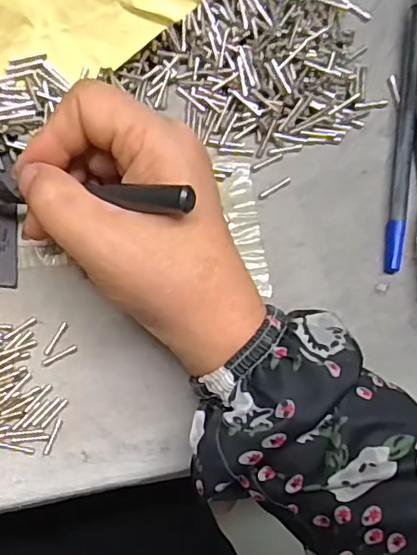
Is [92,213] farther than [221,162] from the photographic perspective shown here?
No

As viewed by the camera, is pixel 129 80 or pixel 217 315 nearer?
pixel 217 315

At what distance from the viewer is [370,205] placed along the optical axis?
299 millimetres

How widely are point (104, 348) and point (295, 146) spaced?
136 millimetres

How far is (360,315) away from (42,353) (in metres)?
0.154

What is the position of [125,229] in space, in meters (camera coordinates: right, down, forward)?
(-0.030, -0.015, 0.206)

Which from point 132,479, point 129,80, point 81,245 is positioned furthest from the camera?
point 129,80

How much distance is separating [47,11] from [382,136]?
16.7 cm

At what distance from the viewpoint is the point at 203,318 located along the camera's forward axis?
21.3 cm

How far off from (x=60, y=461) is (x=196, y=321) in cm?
9.6

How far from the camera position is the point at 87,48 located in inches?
11.03

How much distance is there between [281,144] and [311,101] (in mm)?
23

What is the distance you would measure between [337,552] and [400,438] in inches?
2.15

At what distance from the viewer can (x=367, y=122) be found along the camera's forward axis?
0.310m

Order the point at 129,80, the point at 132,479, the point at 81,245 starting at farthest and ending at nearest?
the point at 129,80, the point at 132,479, the point at 81,245

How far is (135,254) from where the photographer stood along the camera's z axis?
0.204 m

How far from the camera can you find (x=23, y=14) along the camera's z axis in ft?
0.881

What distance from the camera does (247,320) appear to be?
0.218m

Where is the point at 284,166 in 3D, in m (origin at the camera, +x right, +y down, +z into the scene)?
(0.035, -0.050, 0.298)

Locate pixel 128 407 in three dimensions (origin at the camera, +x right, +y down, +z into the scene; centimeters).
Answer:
(-3.8, 6.1, 25.3)

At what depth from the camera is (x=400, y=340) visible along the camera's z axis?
28.4 cm

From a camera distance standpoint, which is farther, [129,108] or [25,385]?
[25,385]

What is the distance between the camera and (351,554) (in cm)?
21.7
